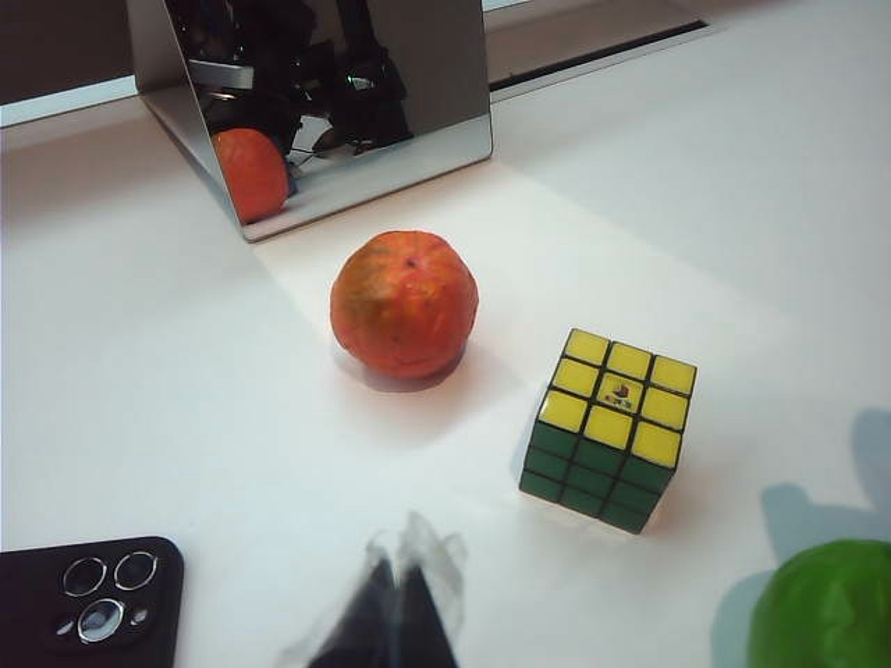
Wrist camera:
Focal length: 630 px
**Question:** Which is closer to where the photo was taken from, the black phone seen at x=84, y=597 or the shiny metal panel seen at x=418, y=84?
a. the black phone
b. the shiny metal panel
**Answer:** a.

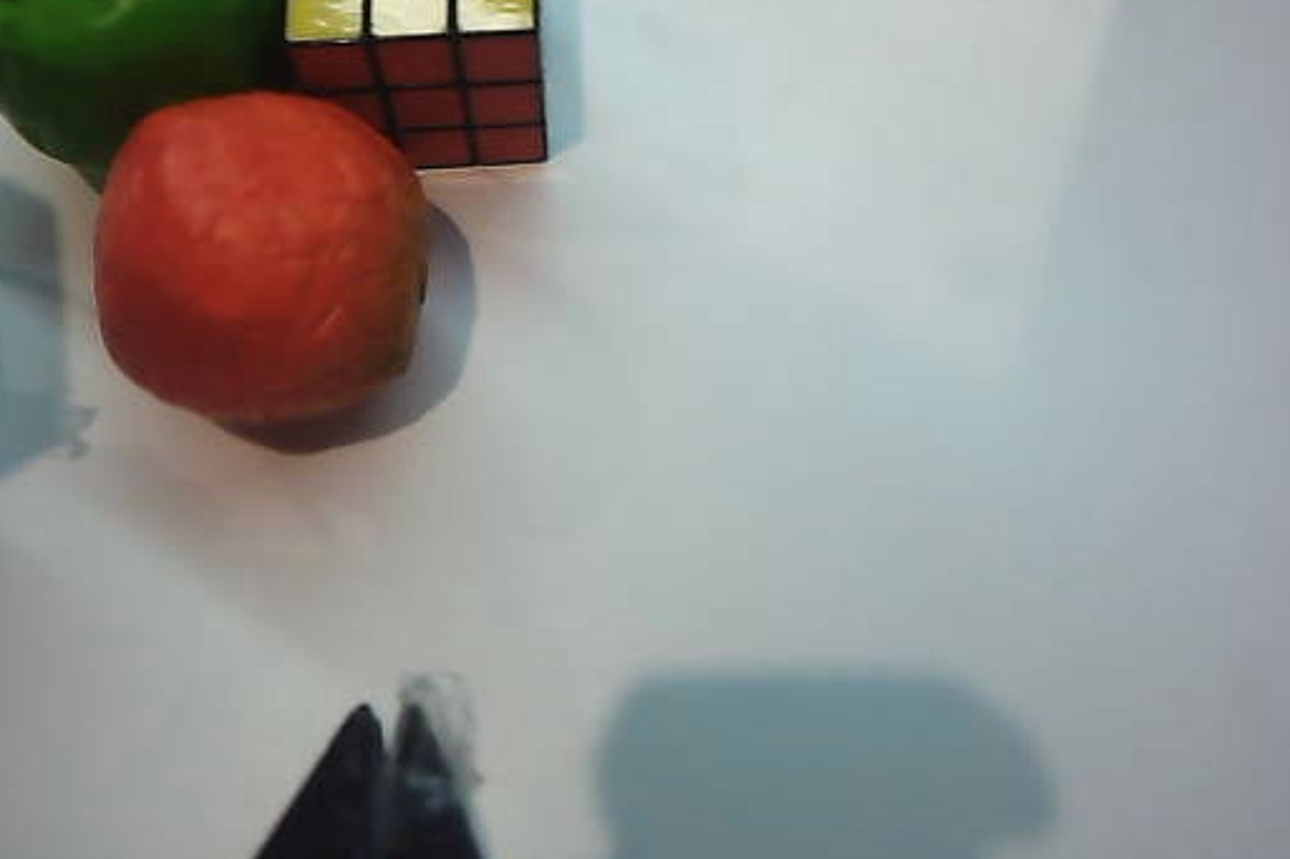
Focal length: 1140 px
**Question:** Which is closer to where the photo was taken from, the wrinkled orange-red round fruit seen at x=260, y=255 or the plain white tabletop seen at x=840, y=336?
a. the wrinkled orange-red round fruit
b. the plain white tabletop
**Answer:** a.

